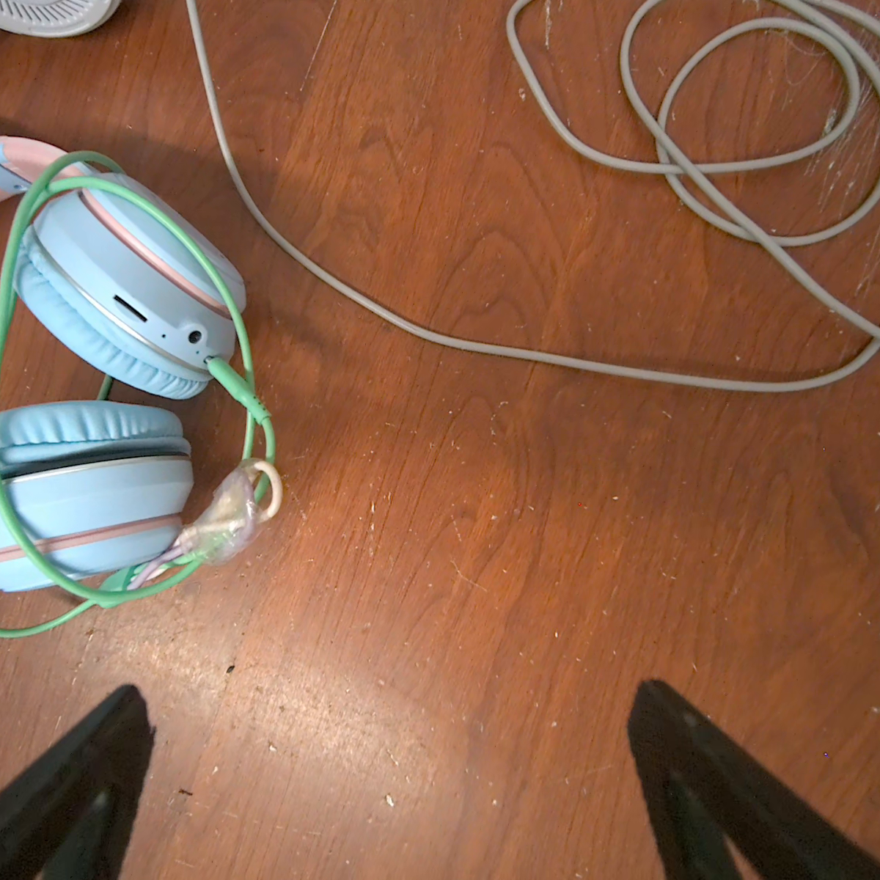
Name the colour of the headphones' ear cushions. The ear cushions are light blue.
To get the spot at (66,438) straight ahead of the gripper, up or down in its camera view? up
How far off is the spot at (66,438) from whoever took this picture? [cm] Roughly is fine. Number only. 17
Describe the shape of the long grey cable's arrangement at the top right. It is curled into loose, overlapping loops.
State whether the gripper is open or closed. The gripper is open.
